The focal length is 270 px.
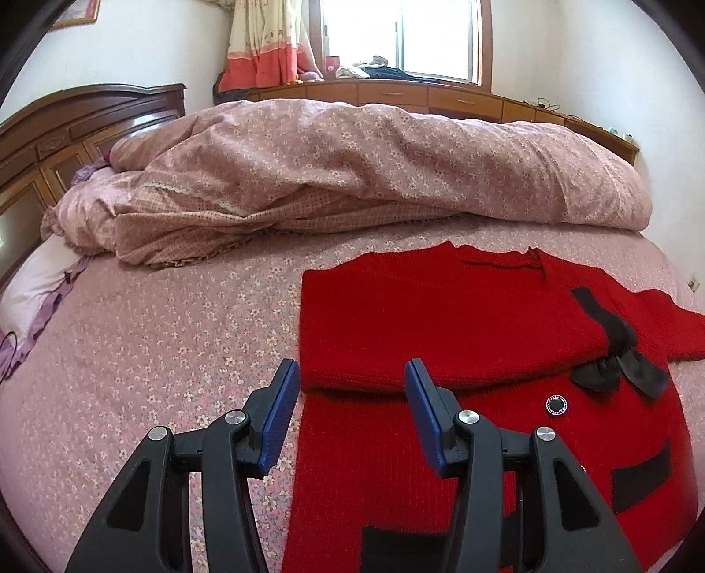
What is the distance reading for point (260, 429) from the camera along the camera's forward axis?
0.072m

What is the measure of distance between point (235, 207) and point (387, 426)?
336 millimetres

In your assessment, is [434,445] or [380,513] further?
[380,513]

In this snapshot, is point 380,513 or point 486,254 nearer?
point 380,513

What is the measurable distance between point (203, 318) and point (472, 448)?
0.307 metres

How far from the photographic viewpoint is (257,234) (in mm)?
407

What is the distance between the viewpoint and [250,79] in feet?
5.058

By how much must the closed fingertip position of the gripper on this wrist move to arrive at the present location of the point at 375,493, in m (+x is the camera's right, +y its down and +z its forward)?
(0.015, 0.095, 0.013)

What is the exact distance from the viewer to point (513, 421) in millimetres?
172

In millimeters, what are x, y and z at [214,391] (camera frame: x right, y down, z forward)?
(-127, 88, 215)

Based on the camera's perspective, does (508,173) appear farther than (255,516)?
Yes

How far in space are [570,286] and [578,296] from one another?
0.078ft

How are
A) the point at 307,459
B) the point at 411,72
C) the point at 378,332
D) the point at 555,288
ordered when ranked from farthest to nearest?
the point at 411,72
the point at 555,288
the point at 378,332
the point at 307,459

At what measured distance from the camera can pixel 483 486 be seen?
48 mm

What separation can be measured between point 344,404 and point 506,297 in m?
0.216

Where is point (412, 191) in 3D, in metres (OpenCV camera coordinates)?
(0.079, -0.141, 0.339)

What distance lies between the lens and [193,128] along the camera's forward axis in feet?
1.647

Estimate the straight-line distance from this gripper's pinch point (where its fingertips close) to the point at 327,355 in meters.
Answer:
0.092

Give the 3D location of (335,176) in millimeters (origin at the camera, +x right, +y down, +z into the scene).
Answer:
(-22, -153, 324)

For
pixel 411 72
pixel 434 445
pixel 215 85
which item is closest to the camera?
pixel 434 445

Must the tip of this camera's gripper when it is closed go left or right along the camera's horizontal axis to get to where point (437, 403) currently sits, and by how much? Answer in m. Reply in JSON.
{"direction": "right", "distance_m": 0.029}

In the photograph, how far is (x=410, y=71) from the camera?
179.5 centimetres

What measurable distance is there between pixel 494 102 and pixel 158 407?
244.4cm

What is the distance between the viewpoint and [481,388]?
0.654 ft

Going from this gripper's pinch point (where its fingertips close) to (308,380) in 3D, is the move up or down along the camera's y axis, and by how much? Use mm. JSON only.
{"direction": "down", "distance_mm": 31}

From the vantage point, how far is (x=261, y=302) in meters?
0.301

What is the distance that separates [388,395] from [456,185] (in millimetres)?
304
